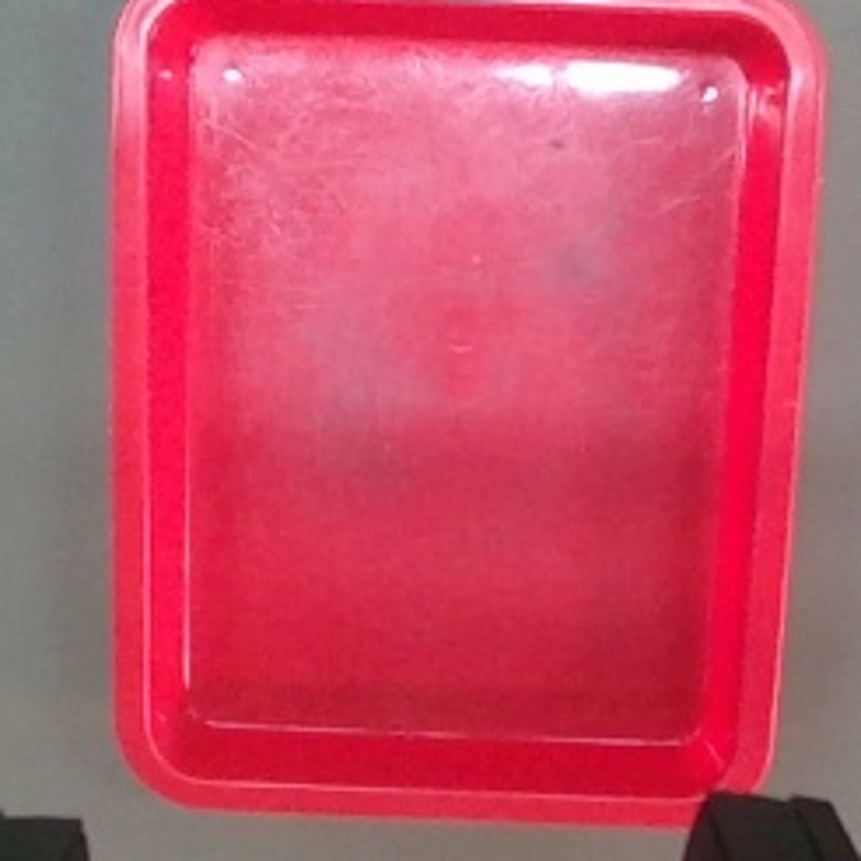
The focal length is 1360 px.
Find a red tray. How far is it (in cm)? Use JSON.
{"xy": [467, 229], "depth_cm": 53.7}
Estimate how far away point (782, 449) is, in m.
0.52
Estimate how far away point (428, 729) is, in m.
0.57
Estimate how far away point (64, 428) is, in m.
0.55
